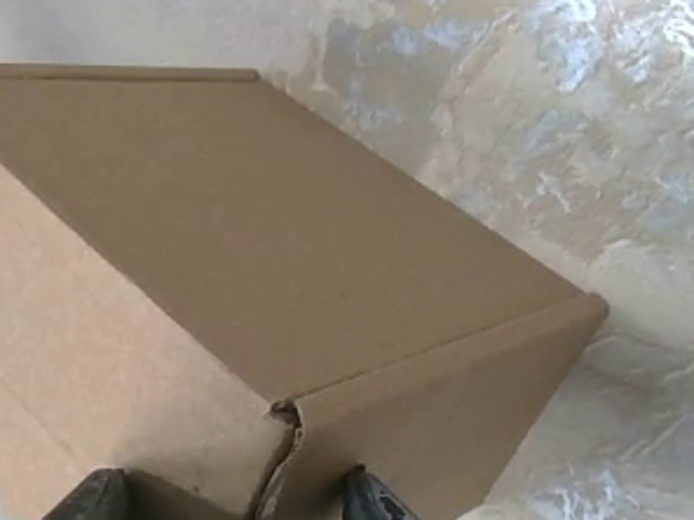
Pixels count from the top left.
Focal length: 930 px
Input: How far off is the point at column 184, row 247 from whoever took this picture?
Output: 151 mm
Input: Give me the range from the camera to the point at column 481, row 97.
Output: 210 mm
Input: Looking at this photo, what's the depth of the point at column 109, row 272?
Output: 139 mm
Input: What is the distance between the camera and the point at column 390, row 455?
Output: 151 mm
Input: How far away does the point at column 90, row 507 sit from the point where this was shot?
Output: 117 mm
